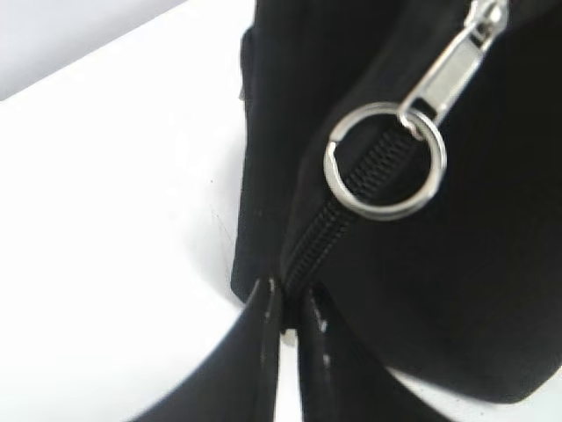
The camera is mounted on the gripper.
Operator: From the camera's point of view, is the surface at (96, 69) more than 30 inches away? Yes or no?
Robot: no
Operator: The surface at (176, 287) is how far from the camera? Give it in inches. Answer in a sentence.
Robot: That's 10.1 inches.
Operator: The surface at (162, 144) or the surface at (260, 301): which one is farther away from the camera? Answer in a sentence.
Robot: The surface at (162, 144) is deeper.
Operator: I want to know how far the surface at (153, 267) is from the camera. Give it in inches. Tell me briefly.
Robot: 10.3 inches or so.
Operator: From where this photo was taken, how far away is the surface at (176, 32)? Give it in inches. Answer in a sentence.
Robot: It's roughly 15.2 inches from the lens.
